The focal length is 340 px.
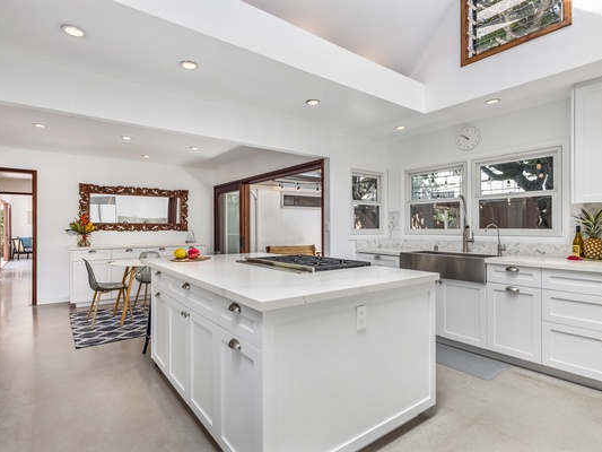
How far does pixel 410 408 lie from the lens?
1.95 m

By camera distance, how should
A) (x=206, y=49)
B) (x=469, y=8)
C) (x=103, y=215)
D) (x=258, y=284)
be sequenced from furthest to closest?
(x=103, y=215), (x=469, y=8), (x=206, y=49), (x=258, y=284)

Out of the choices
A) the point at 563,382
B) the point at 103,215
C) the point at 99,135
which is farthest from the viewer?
the point at 103,215

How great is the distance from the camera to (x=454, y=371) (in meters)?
2.78

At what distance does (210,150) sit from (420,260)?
3.45 metres

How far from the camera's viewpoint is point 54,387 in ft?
8.21

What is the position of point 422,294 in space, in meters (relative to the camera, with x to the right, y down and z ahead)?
(0.73, 0.41, 2.03)

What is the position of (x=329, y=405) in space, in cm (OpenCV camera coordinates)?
(13, 83, 158)

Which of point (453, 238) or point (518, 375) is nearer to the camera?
point (518, 375)

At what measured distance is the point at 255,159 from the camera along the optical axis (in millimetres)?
5424

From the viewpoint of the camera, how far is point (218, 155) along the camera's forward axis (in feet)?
18.0

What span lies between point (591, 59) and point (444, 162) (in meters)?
1.75

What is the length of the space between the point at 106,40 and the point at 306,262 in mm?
1859

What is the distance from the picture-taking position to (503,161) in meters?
3.56

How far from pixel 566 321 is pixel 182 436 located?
279cm

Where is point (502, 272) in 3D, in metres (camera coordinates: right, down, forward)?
(1.72, 0.40, 2.92)

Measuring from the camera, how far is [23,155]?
16.5 ft

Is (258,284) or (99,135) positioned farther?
(99,135)

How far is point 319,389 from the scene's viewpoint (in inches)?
60.8

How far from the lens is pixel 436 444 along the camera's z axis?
185cm

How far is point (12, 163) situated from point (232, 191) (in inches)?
129

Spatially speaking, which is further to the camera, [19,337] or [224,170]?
[224,170]

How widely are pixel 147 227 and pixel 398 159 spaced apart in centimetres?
449
